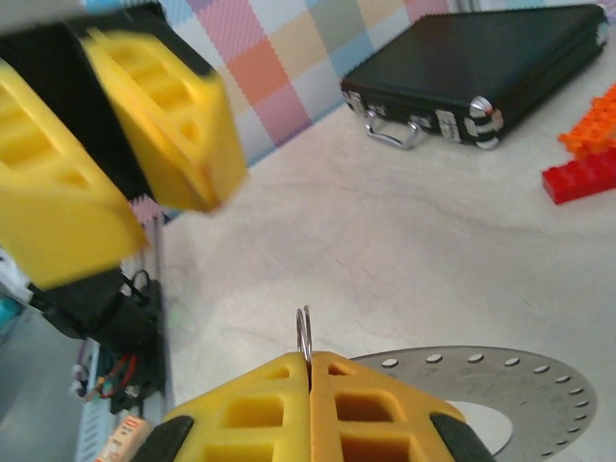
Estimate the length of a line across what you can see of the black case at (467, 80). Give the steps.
Real size ≈ 31.2 cm
Opposite edges: (342, 90), (574, 73)
Size in pixels = sqrt((574 - 342)^2 + (90 - 73)^2) = 233 px
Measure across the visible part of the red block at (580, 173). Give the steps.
Real size ≈ 3.4 cm
Opposite edges: (577, 160), (587, 195)
Size in pixels = sqrt((587 - 577)^2 + (195 - 160)^2) = 36 px
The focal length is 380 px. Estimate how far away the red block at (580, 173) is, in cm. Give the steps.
Distance from the camera = focal length * real size / size in pixels = 380 * 3.4 / 36 = 35.9 cm
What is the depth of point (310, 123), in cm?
76.8
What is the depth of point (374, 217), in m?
0.453
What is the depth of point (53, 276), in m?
0.090
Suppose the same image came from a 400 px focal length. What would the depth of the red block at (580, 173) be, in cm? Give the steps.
Distance from the camera = focal length * real size / size in pixels = 400 * 3.4 / 36 = 37.8 cm
